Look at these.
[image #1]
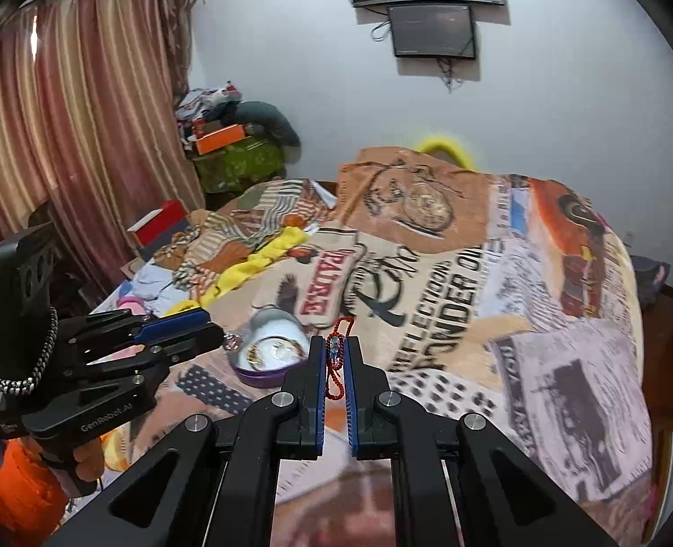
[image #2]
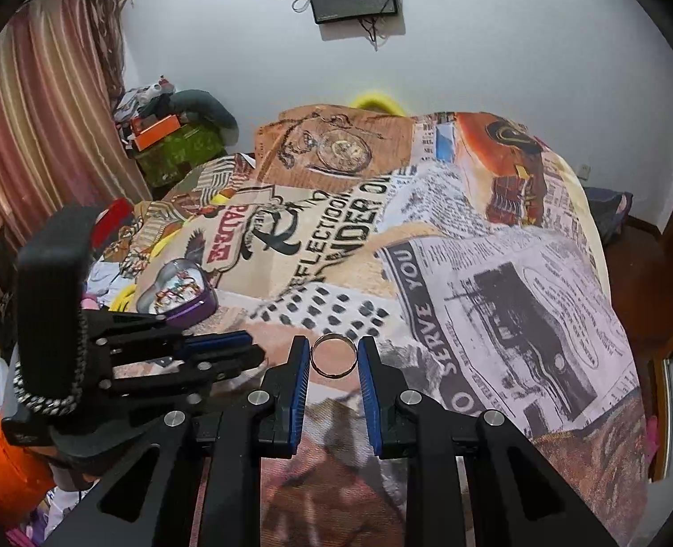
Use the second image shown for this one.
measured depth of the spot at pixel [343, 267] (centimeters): 25
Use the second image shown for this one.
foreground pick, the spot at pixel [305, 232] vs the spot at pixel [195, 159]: spot at pixel [305, 232]
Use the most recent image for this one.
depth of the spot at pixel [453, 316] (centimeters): 22
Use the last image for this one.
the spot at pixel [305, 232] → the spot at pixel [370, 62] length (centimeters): 124
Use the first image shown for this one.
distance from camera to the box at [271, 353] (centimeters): 31
